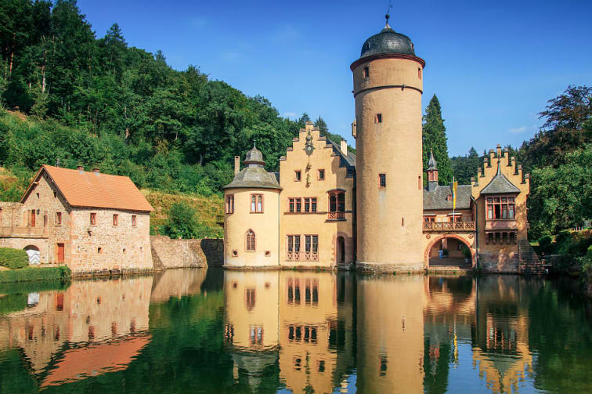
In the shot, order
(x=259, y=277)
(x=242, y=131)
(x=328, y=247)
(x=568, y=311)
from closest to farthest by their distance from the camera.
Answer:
1. (x=568, y=311)
2. (x=259, y=277)
3. (x=328, y=247)
4. (x=242, y=131)

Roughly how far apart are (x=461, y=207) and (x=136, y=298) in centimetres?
2773

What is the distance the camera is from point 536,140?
43.4 meters

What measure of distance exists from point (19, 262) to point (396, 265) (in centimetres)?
2449

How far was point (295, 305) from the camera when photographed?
1986 centimetres

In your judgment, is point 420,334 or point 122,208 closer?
point 420,334

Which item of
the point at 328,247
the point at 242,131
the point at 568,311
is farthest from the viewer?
the point at 242,131

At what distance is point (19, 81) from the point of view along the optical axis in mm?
59228

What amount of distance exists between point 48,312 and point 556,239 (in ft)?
129

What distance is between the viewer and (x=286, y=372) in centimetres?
1069

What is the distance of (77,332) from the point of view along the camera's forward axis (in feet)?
47.5

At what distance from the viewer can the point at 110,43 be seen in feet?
249

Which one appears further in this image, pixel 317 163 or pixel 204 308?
pixel 317 163

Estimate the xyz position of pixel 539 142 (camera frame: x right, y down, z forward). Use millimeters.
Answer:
(21336, -4730, 40779)

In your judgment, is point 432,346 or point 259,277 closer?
point 432,346

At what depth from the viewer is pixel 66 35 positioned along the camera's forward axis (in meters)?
62.4

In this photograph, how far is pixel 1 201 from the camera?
31622mm

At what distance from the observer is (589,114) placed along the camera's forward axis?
37832 mm

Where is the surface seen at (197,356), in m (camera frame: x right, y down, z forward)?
(-2.55, 4.12, 11.88)

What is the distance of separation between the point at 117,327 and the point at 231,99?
53.2m

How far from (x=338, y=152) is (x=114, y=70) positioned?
46.1m

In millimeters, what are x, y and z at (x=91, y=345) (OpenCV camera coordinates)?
(-5811, 4201, 13010)

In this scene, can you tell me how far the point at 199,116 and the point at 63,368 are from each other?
53.4 meters
